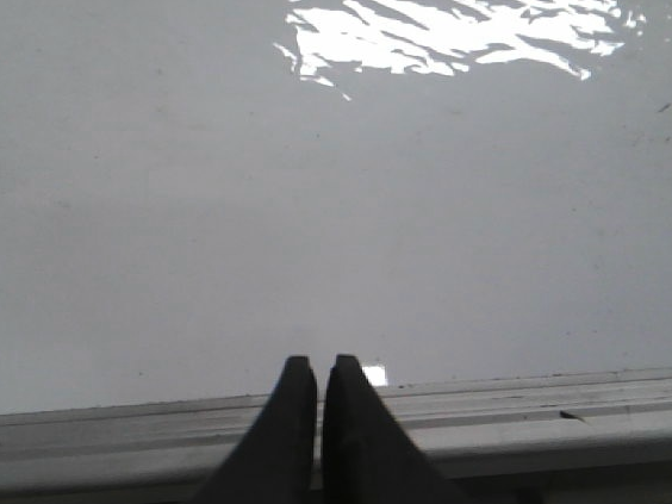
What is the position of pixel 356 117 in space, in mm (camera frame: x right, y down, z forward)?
(6, -40, 174)

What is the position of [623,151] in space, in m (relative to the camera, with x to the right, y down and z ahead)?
(0.087, -0.030, 0.180)

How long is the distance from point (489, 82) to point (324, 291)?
0.08 m

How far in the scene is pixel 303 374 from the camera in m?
0.10

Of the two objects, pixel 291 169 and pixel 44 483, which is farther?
pixel 291 169

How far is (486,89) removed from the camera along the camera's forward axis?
17.8 cm

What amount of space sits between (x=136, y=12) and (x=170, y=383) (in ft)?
0.35

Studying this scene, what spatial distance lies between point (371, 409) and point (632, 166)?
13.1 centimetres

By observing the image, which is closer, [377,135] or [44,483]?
[44,483]

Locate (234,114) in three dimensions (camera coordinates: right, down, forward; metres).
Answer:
(-0.030, -0.040, 0.171)

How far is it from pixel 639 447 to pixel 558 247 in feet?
0.19

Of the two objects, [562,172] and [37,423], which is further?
[562,172]

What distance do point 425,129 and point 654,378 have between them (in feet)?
0.32

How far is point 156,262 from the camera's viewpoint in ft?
0.54

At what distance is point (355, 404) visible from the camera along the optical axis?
9.3 cm

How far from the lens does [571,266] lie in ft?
0.57

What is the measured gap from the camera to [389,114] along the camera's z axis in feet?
0.57

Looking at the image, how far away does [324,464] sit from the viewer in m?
0.10

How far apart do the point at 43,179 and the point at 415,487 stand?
5.53 inches

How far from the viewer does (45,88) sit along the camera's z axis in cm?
16.8

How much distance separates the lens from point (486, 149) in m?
0.18
